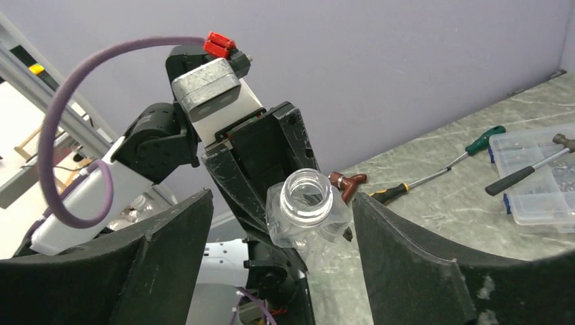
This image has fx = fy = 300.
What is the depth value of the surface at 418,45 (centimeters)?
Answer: 61.5 centimeters
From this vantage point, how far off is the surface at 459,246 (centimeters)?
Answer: 8.1 centimeters
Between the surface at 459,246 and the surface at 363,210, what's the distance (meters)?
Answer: 0.050 meters
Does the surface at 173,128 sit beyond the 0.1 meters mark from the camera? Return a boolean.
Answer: true
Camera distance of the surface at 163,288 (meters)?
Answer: 0.096 meters
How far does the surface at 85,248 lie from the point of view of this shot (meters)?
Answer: 0.077 meters
